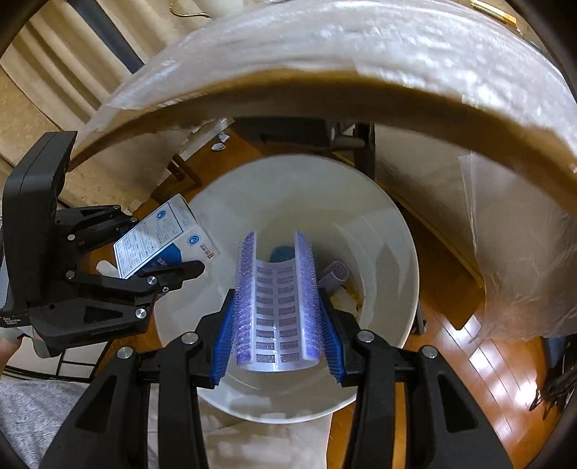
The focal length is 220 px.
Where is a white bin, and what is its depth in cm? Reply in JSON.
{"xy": [404, 253], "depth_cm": 17.1}
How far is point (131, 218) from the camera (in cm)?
16.1
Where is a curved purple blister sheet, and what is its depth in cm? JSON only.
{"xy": [276, 299], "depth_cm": 9.3}
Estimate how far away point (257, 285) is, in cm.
9.8
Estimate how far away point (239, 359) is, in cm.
8.1
